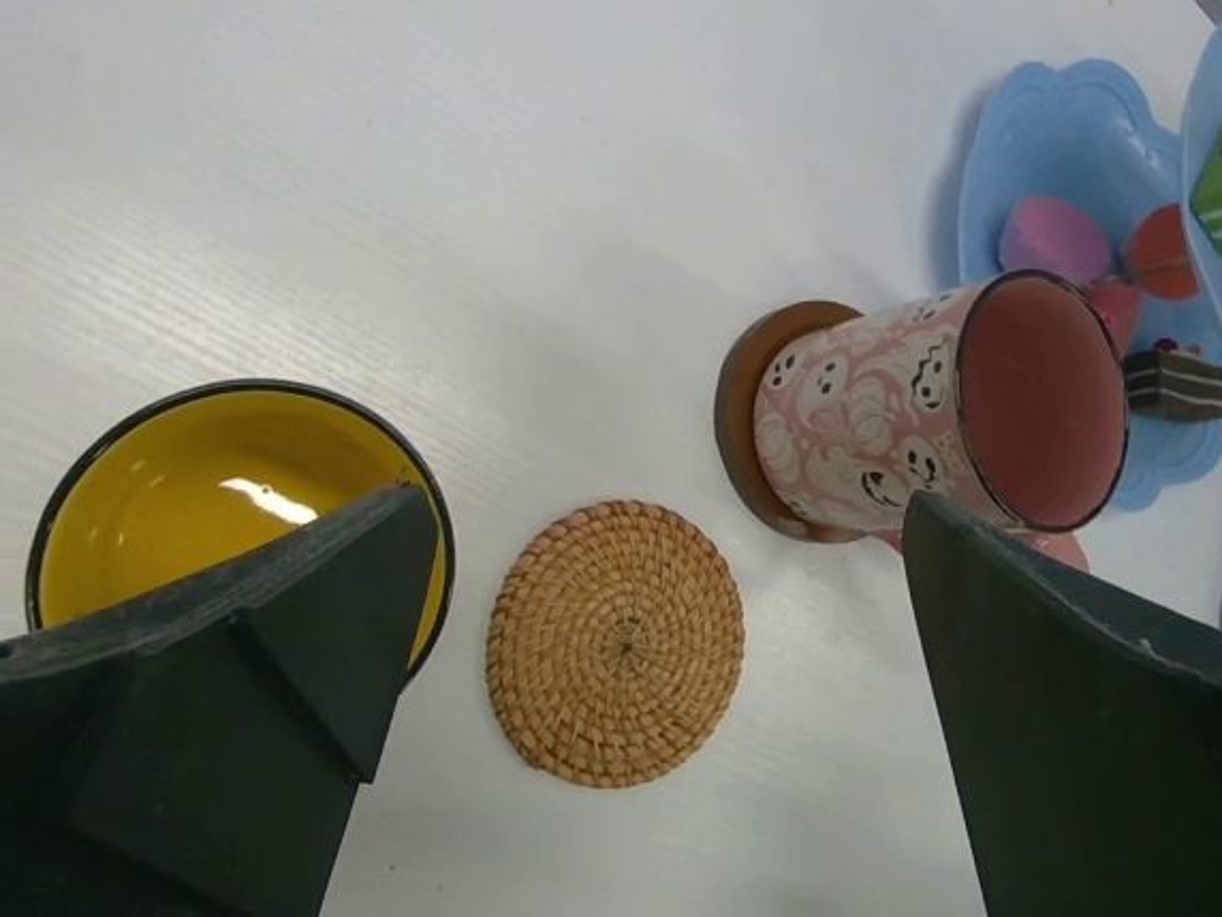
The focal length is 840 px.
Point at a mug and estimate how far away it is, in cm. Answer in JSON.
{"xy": [904, 426], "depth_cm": 27.1}
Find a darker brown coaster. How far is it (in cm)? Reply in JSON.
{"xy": [780, 328], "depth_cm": 36.5}
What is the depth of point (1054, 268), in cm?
41.8
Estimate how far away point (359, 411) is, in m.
0.21
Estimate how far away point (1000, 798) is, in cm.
10.0
